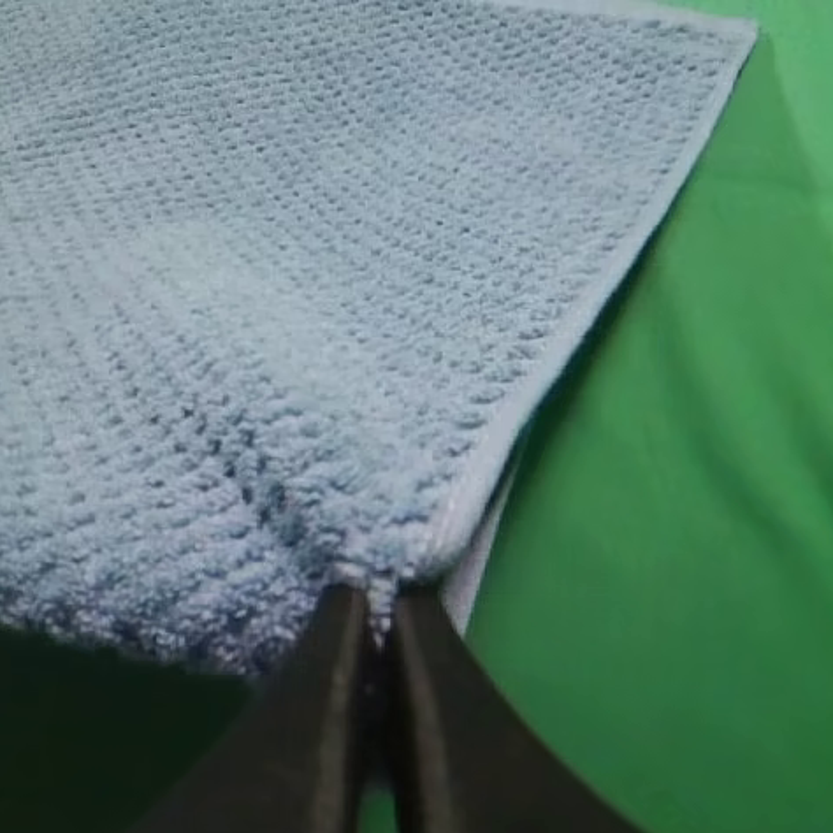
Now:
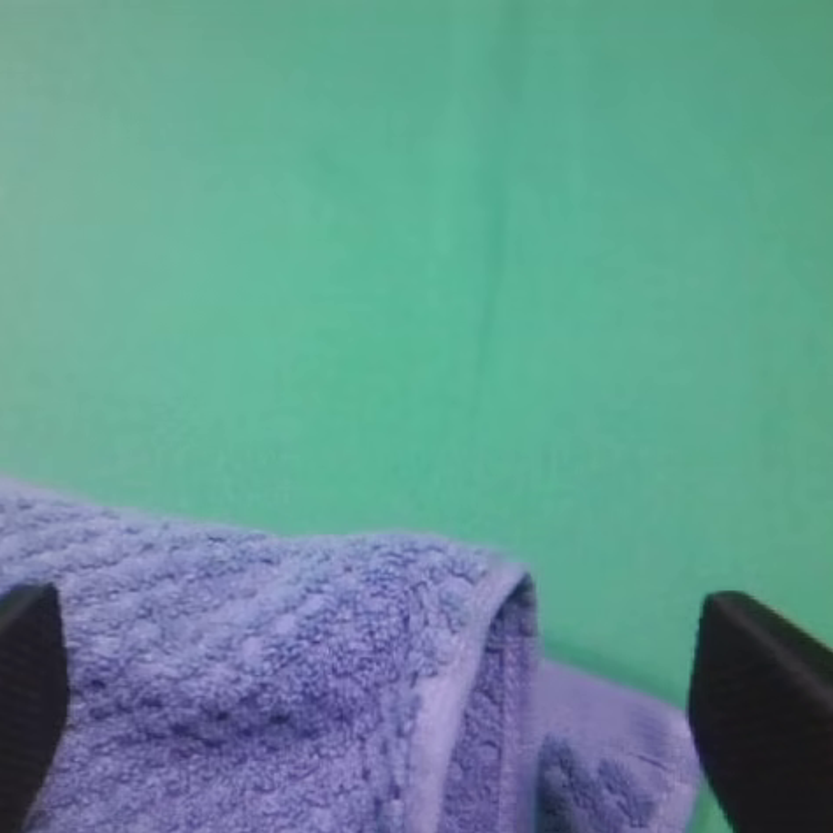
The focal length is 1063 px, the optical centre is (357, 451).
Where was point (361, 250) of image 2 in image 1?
out of view
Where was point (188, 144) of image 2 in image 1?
out of view
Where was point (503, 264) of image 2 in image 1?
out of view
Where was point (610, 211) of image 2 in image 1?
out of view
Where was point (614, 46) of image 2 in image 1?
out of view
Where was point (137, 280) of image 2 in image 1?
out of view
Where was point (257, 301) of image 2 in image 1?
out of view
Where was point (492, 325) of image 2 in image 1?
out of view
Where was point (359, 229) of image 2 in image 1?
out of view
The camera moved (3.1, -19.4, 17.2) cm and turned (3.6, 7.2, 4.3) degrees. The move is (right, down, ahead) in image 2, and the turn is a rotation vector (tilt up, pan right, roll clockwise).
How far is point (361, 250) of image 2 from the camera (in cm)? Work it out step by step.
In image 1: out of view, so can't triangulate
Depth by eye: about 35.3 cm
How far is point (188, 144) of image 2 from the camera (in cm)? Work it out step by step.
In image 1: out of view, so can't triangulate
Depth by eye: about 38.0 cm
